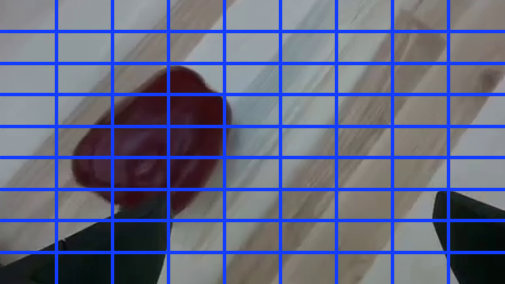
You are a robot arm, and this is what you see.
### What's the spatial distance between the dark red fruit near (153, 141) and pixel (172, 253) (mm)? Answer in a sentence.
The distance of the dark red fruit near (153, 141) from pixel (172, 253) is about 84 mm.

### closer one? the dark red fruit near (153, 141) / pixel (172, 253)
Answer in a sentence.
Comparing how far the dark red fruit near (153, 141) and pixel (172, 253) are from the camera, the nearer is the dark red fruit near (153, 141).

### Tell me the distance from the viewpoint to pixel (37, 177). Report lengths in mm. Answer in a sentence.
In this image, the depth of pixel (37, 177) is roughly 238 mm.

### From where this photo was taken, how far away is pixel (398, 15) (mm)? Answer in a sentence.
The distance from the camera to pixel (398, 15) is 250 mm.

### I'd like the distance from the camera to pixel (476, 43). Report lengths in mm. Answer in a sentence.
The camera sees pixel (476, 43) at a depth of 248 mm.

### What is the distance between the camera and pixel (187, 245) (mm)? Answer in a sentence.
The distance from the camera to pixel (187, 245) is 233 mm.

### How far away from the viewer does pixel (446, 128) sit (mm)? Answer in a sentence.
Along the camera's viewing axis, pixel (446, 128) is 242 mm out.

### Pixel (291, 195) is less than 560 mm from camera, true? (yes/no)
Yes.

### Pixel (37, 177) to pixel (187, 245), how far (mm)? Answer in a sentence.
Between pixel (37, 177) and pixel (187, 245), the distance is 103 mm.

